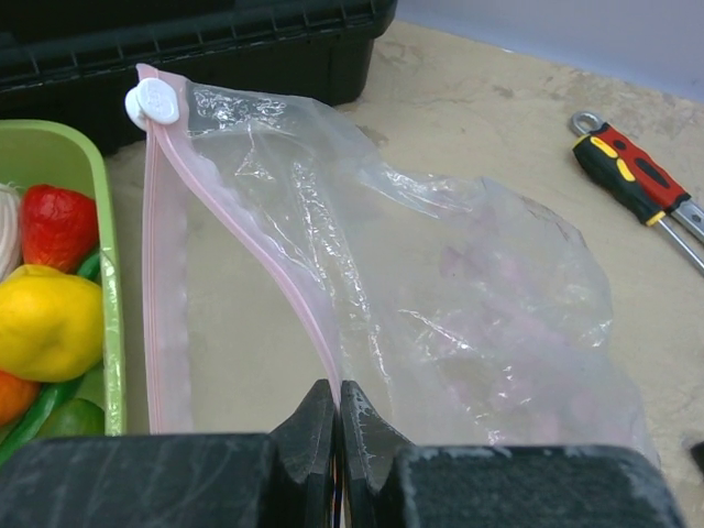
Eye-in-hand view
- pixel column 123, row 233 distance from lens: 39 cm
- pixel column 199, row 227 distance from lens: 40 cm
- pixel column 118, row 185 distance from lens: 42 cm
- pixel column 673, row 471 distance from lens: 34 cm
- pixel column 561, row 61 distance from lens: 54 cm
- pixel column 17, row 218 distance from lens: 35 cm
